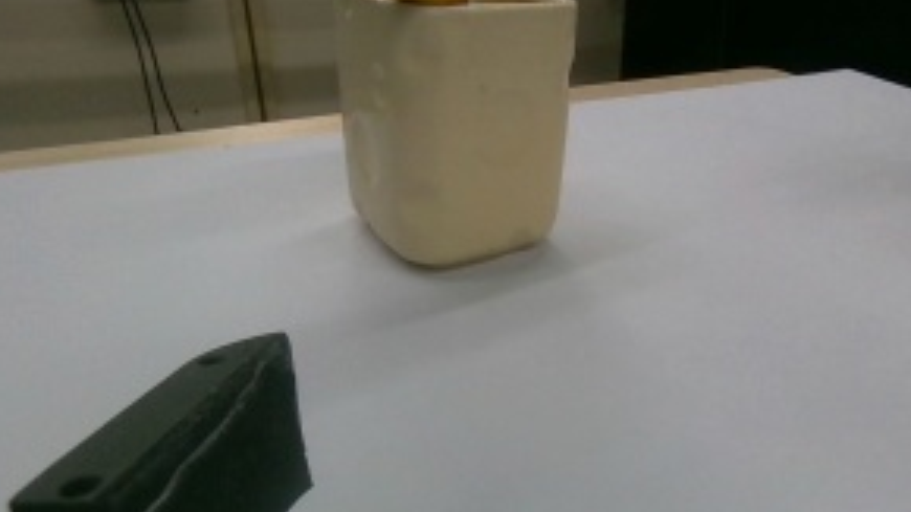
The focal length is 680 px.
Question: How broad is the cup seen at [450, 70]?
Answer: 9.7 centimetres

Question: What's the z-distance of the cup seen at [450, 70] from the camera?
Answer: 24.8 centimetres

